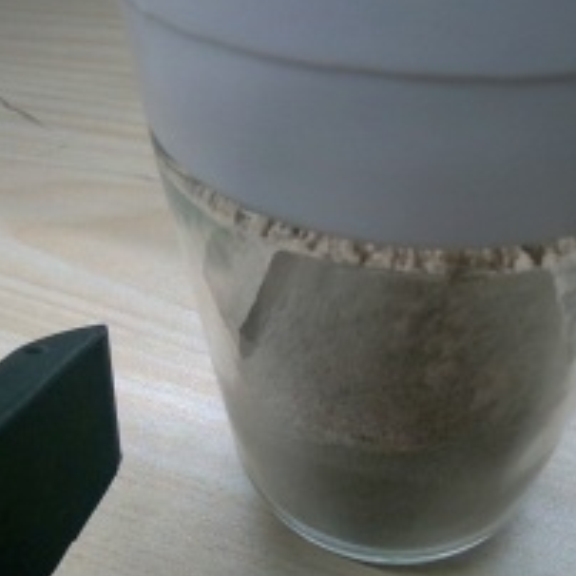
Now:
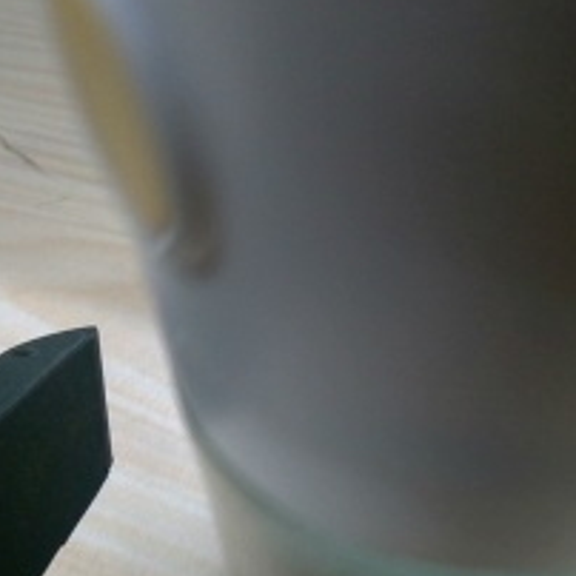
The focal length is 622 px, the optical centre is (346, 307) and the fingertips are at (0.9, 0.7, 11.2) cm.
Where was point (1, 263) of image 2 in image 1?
[4, 206]
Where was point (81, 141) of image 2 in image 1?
[79, 96]
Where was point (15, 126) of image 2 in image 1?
[14, 88]
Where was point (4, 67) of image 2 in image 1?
[1, 37]
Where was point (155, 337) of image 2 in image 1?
[158, 261]
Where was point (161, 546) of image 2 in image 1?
[180, 446]
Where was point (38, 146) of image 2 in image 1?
[37, 104]
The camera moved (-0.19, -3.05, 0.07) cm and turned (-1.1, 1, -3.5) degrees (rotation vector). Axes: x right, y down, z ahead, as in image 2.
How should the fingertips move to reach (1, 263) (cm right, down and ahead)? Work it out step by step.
In image 1: (4, 206)
Lens distortion: small
Corrected for the turn = (4, 206) rotated by (1.1, -1, 3.5) degrees = (-4, 171)
Disparity in y = 171 - 263 = -92 px
Pixels from centre = 171 - 307 = -136 px
Depth = (focal length * move down - pixels from centre * move ahead) / disparity = (622 * (-3.05) - (-136) * 0.07) / (-92) = (-1897.1 - (-9.52)) / (-92) = -1887.58 / (-92) = 20.5 cm
Right of the camera = (x - centre x) * depth / focal length = (1 - 346) * 20.5 / 622 = -11.4 cm
Down from the camera = (y - centre y) * depth / focal length = (263 - 307) * 20.5 / 622 = -1.5 cm
From the fingertips = (right, down, depth) - fingertips = (-11.4, -1.5, 20.5) - (0.9, 0.7, 11.2) = (-12.3, -2.2, 9.3) cm
Between the fingers? no
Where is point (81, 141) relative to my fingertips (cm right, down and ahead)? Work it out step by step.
In image 1: (79, 96)
Lens distortion: small
Corrected for the turn = (79, 96) rotated by (1.1, -1, 3.5) degrees = (78, 64)
Disparity in y = 64 - 141 = -77 px
Pixels from centre = 64 - 307 = -243 px
Depth = (focal length * move down - pixels from centre * move ahead) / disparity = (622 * (-3.05) - (-243) * 0.07) / (-77) = (-1897.1 - (-17.01)) / (-77) = -1880.09 / (-77) = 24.4 cm
Right of the camera = (x - centre x) * depth / focal length = (81 - 346) * 24.4 / 622 = -10.4 cm
Down from the camera = (y - centre y) * depth / focal length = (141 - 307) * 24.4 / 622 = -6.5 cm
From the fingertips = (right, down, depth) - fingertips = (-10.4, -6.5, 24.4) - (0.9, 0.7, 11.2) = (-11.3, -7.2, 13.2) cm
Between the fingers? no
